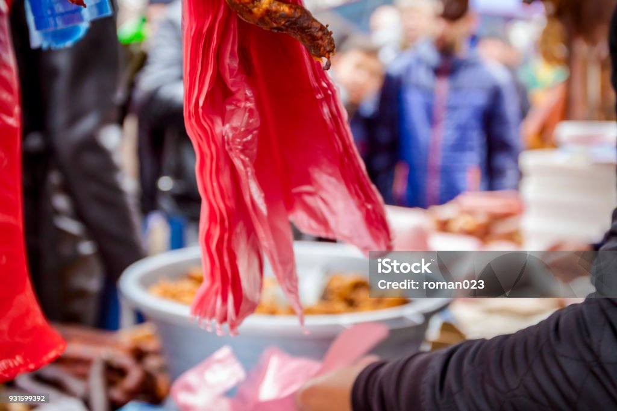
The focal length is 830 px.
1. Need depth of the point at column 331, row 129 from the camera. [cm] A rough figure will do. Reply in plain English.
The point at column 331, row 129 is at a depth of 121 cm.
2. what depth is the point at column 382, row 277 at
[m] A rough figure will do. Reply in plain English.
The camera sees the point at column 382, row 277 at a depth of 1.23 m.
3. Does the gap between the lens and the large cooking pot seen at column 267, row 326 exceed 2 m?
no
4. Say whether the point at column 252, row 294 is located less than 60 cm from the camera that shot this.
no
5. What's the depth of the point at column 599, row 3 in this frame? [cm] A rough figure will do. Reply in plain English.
The z-distance from the camera to the point at column 599, row 3 is 204 cm.
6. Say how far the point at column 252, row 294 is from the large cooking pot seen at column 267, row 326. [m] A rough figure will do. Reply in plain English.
Between the point at column 252, row 294 and the large cooking pot seen at column 267, row 326, the distance is 0.27 m.
